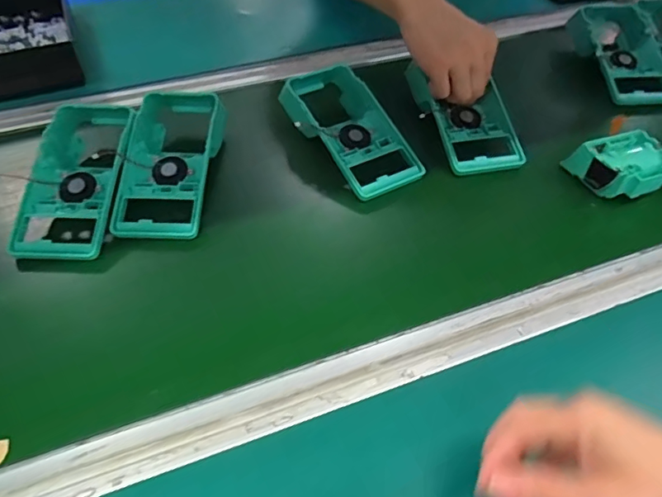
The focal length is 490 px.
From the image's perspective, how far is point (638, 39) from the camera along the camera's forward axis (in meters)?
0.68

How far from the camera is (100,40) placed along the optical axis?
0.77 m

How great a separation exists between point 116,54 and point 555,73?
668mm

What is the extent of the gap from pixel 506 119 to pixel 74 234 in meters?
0.47

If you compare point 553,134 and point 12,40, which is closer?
point 553,134

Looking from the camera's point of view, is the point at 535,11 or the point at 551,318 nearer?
the point at 551,318

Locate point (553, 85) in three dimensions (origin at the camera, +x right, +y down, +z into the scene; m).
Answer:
(0.309, -0.226, 0.683)

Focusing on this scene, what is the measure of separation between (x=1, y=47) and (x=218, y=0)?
0.33m

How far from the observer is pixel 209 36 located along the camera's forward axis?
2.711ft

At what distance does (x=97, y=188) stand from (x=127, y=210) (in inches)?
1.31

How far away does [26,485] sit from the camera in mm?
304

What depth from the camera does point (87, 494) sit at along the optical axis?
307 mm

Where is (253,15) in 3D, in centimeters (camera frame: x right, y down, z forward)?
(-12.9, -38.8, 82.0)

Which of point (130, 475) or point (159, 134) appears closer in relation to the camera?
point (130, 475)

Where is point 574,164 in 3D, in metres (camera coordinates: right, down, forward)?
(0.254, -0.087, 0.514)

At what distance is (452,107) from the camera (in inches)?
22.35

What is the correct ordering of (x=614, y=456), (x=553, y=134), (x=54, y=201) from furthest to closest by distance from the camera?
(x=553, y=134) → (x=54, y=201) → (x=614, y=456)

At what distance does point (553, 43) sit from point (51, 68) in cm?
68.6

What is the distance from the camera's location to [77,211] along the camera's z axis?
459 millimetres

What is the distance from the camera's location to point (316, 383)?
352 millimetres

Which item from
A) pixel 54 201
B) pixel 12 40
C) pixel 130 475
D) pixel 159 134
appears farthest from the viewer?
pixel 12 40

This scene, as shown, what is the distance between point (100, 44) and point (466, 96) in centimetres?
58.0

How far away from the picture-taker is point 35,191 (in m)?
0.47
